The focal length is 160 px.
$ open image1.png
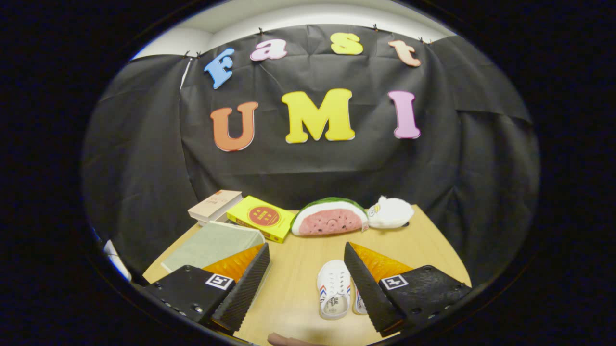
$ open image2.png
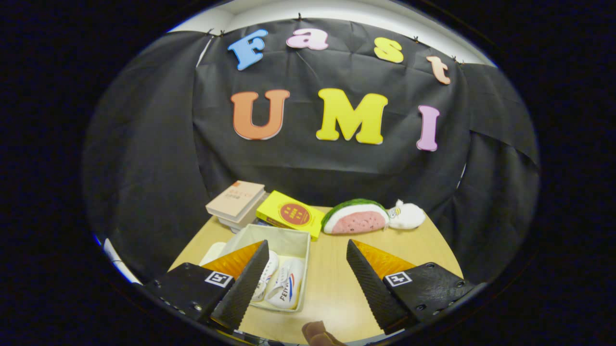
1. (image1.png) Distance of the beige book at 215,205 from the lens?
The range from the camera to the beige book at 215,205 is 23.1in.
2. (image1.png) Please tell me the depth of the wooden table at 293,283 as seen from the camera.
The photo places the wooden table at 293,283 at a depth of 12.6in.
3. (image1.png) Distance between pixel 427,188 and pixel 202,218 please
Taking depth into account, pixel 427,188 and pixel 202,218 are 48.2in apart.
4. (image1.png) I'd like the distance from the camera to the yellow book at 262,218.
The photo places the yellow book at 262,218 at a depth of 22.4in.
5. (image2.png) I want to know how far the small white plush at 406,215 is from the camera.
The small white plush at 406,215 has a depth from the camera of 21.0in.
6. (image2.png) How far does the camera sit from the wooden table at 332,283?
The photo places the wooden table at 332,283 at a depth of 12.9in.
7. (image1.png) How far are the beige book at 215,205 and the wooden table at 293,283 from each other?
A straight line from the beige book at 215,205 to the wooden table at 293,283 would be 19.9in long.
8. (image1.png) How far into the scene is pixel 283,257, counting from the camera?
The distance from the camera to pixel 283,257 is 17.1in.
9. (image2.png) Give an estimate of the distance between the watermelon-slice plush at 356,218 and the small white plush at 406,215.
From the watermelon-slice plush at 356,218 to the small white plush at 406,215 it is 9.0in.
